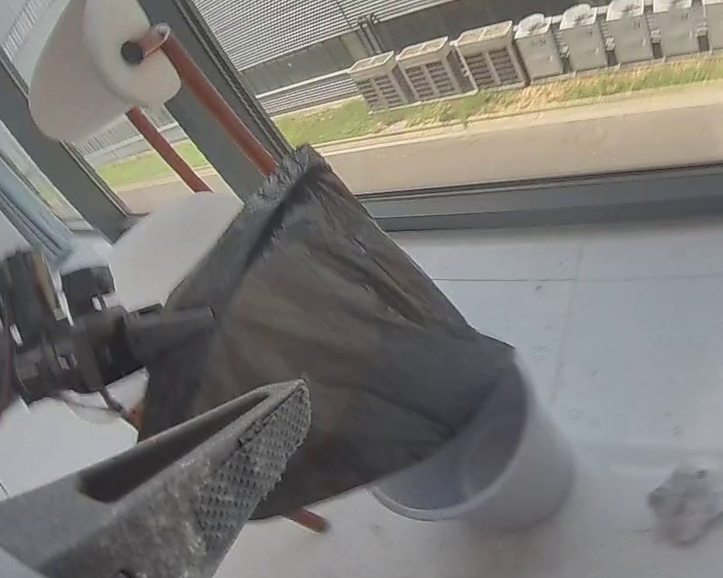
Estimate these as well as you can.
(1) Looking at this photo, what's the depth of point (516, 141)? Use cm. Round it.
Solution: Looks like 88 cm.
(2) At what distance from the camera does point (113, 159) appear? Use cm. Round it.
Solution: 208 cm, roughly.
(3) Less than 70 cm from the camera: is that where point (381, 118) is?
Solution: no
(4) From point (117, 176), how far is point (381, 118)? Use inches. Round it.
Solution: Roughly 67 in in a straight line.
